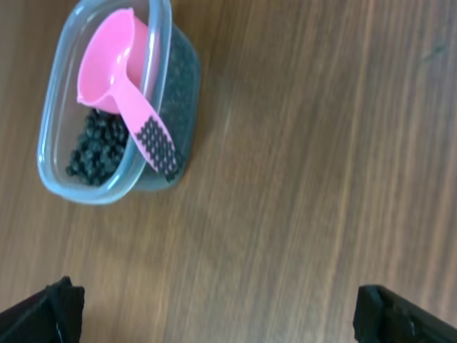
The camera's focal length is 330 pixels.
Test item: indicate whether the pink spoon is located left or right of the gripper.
Left.
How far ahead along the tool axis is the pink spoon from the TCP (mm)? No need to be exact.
184 mm.
